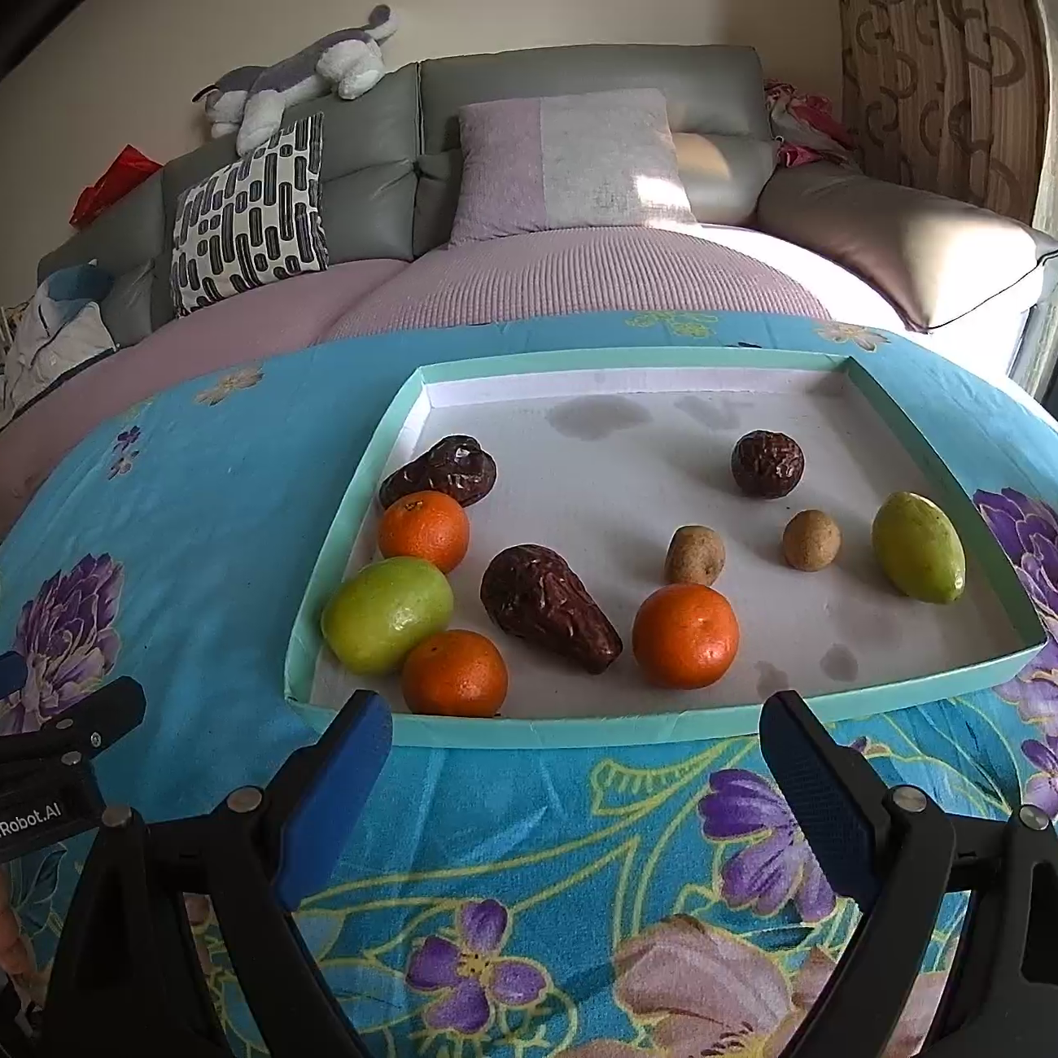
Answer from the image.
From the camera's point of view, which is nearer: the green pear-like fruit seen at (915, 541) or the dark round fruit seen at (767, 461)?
the green pear-like fruit
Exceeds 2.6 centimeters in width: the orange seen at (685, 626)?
yes
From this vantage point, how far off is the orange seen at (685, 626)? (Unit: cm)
15.4 centimeters
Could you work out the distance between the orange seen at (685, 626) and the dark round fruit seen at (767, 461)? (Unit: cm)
10.1 centimeters
